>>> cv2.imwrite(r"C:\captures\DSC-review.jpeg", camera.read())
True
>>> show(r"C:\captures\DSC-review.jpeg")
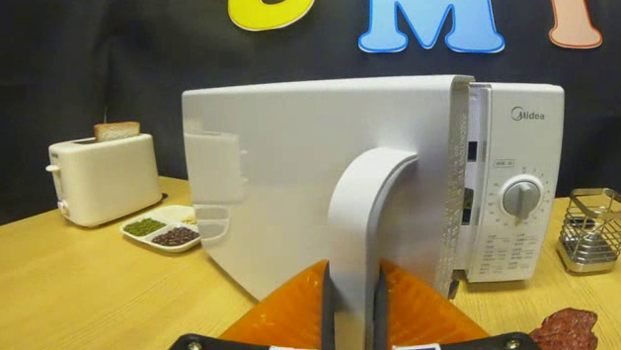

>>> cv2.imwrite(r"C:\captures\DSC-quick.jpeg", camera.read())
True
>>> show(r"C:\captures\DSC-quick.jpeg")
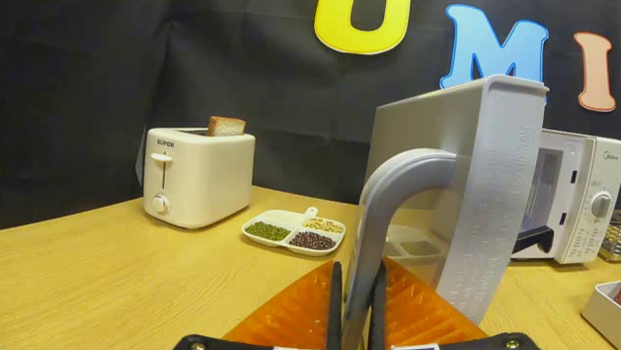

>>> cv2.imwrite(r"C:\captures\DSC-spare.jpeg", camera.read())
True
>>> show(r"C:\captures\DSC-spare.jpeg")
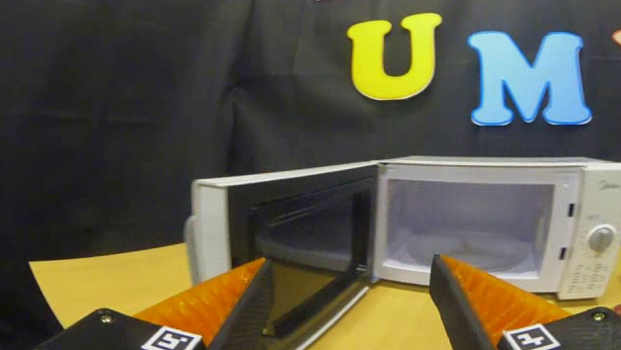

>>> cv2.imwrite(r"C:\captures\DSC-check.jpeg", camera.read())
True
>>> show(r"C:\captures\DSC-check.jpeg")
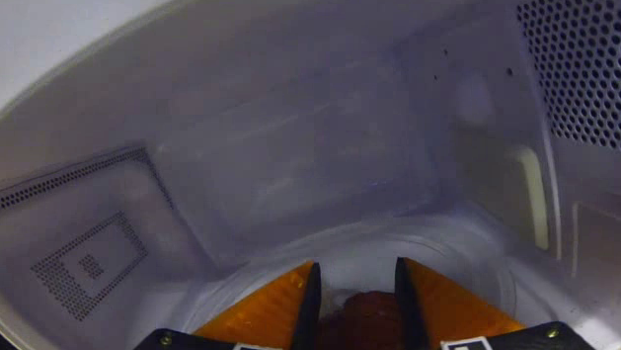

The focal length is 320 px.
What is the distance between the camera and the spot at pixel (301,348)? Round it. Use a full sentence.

Judging by eye, the spot at pixel (301,348) is 8 centimeters from the camera.

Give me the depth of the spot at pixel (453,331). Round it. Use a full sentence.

Judging by eye, the spot at pixel (453,331) is 7 centimeters from the camera.

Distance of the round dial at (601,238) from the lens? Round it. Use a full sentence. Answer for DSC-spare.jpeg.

Looking through the camera, the round dial at (601,238) is about 28 centimeters away.

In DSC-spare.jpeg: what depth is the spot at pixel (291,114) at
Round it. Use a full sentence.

Looking through the camera, the spot at pixel (291,114) is about 108 centimeters away.

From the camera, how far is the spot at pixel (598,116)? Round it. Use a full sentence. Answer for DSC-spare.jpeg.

Looking through the camera, the spot at pixel (598,116) is about 57 centimeters away.

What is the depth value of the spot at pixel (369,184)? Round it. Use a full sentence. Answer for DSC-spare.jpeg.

Looking through the camera, the spot at pixel (369,184) is about 45 centimeters away.

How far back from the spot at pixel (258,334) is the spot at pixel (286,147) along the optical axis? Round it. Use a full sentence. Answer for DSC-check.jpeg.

From the camera, the spot at pixel (286,147) is more distant than the spot at pixel (258,334) by 18 centimeters.

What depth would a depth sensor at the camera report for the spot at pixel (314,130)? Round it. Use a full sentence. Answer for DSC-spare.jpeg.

Judging by eye, the spot at pixel (314,130) is 104 centimeters from the camera.

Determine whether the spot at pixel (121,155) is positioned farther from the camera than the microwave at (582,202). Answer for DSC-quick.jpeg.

yes

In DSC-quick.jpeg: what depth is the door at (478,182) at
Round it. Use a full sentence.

Relative to the camera, the door at (478,182) sits at a depth of 11 centimeters.

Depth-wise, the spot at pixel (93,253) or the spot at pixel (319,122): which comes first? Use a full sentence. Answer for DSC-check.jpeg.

Comparing how far the spot at pixel (93,253) and the spot at pixel (319,122) are from the camera, the nearer is the spot at pixel (93,253).

